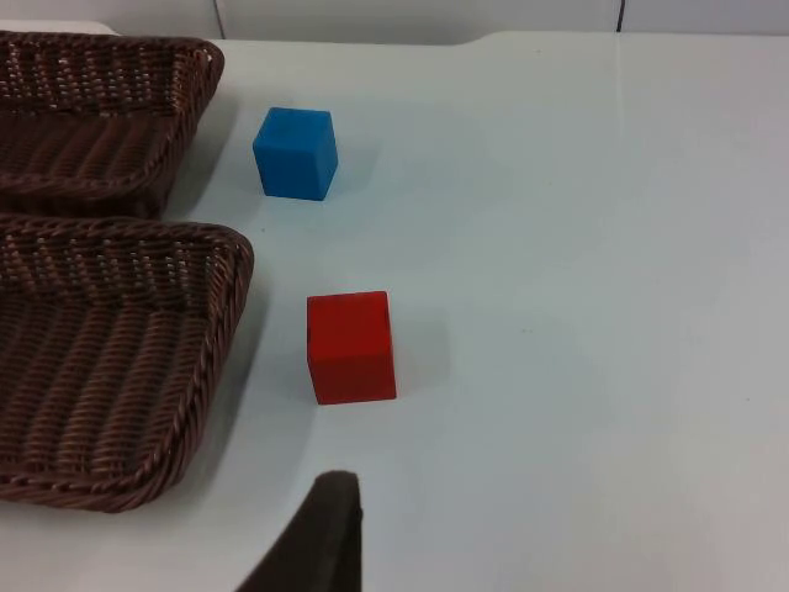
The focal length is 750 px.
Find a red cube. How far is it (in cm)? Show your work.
Pixel: (350, 345)
Endpoints: (345, 293), (354, 403)
Span in pixels = √((354 - 345)² + (403 - 293)²) = 110 px
Real span ≈ 6.8 cm
Distance = focal length × real span / span in pixels = 750 × 6.8 / 110 = 46.4 cm
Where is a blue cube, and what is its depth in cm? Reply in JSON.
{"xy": [294, 151], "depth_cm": 55.7}
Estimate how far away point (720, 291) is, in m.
0.508
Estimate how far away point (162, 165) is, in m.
0.529
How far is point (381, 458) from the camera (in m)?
0.441
